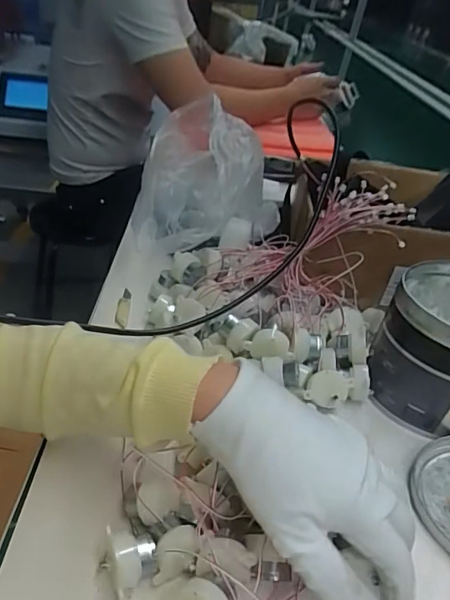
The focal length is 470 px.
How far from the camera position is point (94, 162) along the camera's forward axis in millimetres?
1224

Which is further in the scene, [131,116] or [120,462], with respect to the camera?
[131,116]

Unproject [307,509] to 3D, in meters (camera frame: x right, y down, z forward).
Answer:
(0.042, 0.108, 0.234)

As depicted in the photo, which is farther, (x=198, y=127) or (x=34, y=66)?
(x=34, y=66)

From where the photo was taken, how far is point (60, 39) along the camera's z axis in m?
1.09

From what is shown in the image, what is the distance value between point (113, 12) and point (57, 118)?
0.26 meters

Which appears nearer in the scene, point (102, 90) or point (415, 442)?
point (415, 442)

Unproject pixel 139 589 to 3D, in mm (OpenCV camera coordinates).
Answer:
(-51, 174, 254)

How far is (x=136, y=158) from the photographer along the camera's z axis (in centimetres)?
129.5

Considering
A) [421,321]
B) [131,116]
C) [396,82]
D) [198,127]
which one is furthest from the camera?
[396,82]

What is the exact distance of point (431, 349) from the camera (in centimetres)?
40.0

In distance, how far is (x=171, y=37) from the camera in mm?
1041

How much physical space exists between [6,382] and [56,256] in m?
1.16

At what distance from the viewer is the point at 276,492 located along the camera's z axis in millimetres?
236

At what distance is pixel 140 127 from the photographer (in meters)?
1.28

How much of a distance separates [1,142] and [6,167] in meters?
0.08

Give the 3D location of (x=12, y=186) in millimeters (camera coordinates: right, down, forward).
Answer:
(-965, -494, 2149)

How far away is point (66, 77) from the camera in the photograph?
1097 millimetres

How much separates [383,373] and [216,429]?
9.15 inches

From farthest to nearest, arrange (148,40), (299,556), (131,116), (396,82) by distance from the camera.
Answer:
(396,82) → (131,116) → (148,40) → (299,556)

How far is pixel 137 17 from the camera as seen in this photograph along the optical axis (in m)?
1.00

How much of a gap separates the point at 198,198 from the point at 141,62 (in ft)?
1.89

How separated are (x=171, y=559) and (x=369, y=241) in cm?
39.9
